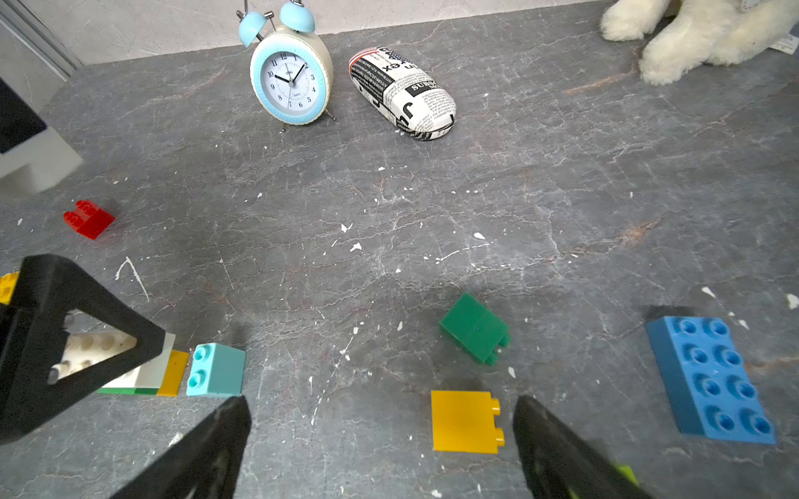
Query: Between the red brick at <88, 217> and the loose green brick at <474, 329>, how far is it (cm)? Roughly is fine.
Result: Estimated: 41 cm.
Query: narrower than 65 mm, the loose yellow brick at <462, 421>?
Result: yes
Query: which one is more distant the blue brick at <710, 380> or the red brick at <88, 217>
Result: My answer is the red brick.
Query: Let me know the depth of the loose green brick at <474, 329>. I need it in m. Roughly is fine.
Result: The loose green brick at <474, 329> sits about 0.20 m away.
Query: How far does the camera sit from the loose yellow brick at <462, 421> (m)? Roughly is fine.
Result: Roughly 0.18 m.
